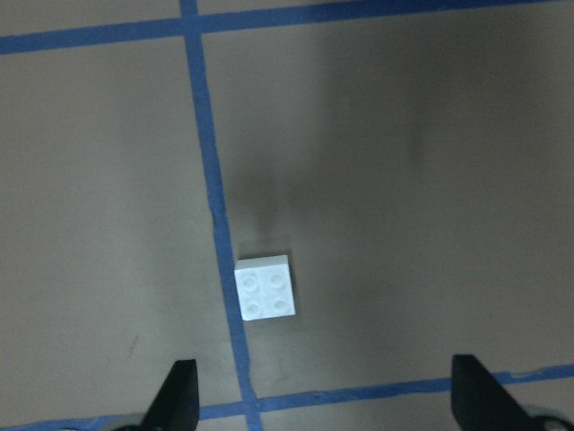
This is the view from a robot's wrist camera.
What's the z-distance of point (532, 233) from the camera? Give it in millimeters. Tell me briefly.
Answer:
From the lens, point (532, 233) is about 259 mm away.
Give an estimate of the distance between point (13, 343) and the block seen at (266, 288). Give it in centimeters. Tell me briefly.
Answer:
A string stretched from point (13, 343) to the block seen at (266, 288) would measure 17.3 cm.
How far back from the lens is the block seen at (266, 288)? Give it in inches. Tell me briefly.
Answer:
The distance from the camera to the block seen at (266, 288) is 9.6 in.
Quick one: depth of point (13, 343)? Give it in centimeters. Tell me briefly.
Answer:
Point (13, 343) has a depth from the camera of 27.0 cm.
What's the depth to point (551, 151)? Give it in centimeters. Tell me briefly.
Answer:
Point (551, 151) appears at a camera distance of 25.0 cm.
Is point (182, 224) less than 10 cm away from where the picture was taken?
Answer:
nope
